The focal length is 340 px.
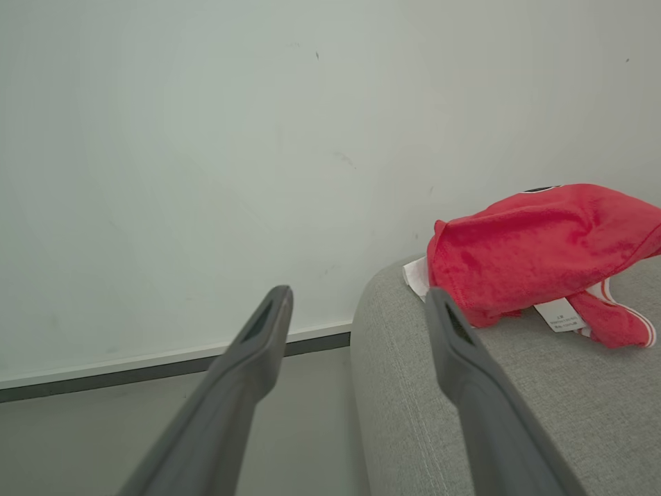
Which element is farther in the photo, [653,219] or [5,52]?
[5,52]

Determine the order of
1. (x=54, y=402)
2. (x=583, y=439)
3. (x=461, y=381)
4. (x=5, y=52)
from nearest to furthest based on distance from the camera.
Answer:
(x=461, y=381)
(x=583, y=439)
(x=5, y=52)
(x=54, y=402)

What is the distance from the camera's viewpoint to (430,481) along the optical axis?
0.681 feet

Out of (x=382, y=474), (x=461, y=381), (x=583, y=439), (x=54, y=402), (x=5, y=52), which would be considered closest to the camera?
(x=461, y=381)

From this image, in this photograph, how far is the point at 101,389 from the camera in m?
0.79

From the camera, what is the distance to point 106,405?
2.441 ft

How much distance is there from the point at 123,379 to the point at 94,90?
1.963 feet

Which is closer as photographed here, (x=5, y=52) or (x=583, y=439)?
(x=583, y=439)

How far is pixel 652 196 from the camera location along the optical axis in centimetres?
66.4

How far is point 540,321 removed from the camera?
0.858ft

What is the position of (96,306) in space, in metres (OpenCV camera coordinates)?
(-0.464, 0.118, 0.702)

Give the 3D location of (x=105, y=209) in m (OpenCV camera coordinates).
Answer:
(-0.390, -0.066, 0.625)

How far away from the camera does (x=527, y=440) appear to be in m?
0.06

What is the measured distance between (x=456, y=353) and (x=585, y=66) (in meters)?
0.72

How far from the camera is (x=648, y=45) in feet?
1.79

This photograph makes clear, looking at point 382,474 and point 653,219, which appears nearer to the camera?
point 653,219

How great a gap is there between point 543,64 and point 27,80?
2.659ft

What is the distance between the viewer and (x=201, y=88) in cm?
55.5

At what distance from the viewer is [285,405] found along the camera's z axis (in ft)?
2.19

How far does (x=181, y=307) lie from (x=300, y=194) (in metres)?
0.34

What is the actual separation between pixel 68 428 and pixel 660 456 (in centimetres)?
94.5

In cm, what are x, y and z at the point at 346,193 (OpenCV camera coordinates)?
(3.0, -10.0, 63.6)

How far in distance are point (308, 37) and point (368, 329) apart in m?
0.44
